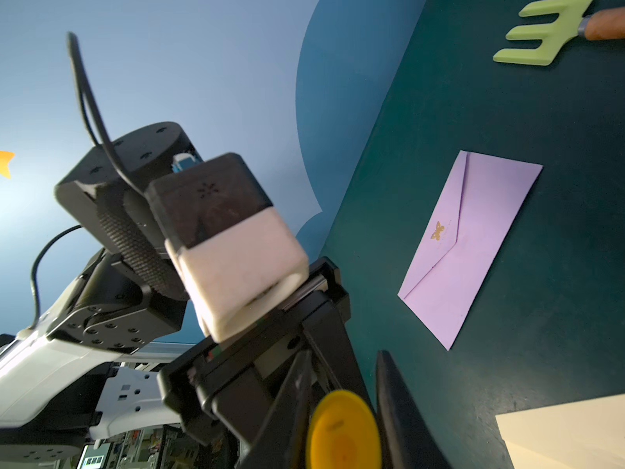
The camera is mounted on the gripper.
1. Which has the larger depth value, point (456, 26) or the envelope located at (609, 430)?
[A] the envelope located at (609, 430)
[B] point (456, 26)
B
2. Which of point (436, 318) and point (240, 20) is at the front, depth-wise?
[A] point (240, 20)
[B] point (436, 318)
B
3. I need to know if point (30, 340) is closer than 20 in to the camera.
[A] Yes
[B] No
A
